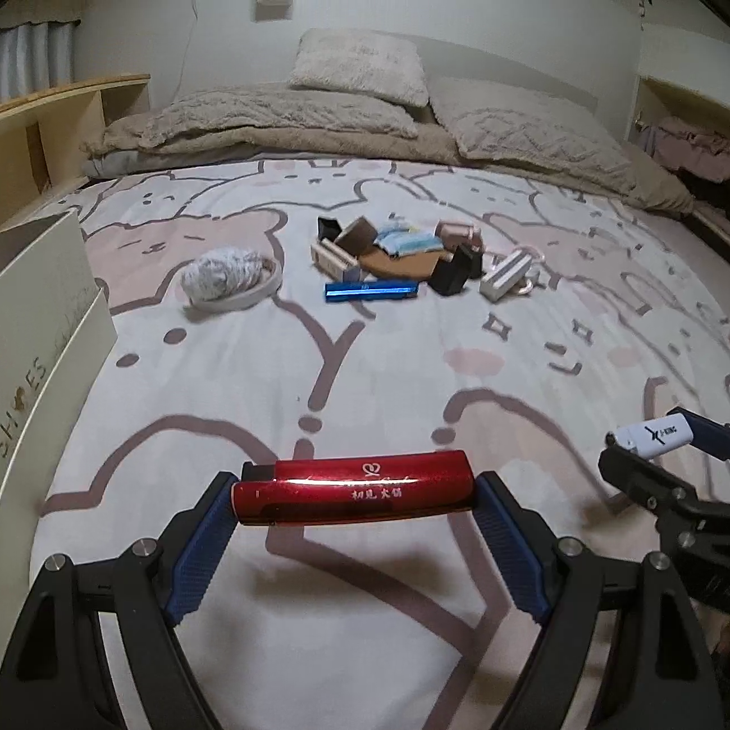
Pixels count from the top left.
Operator: Seen from the camera, which is farther off, the glossy red lighter or the bedspread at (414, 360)?
A: the glossy red lighter B: the bedspread
Robot: B
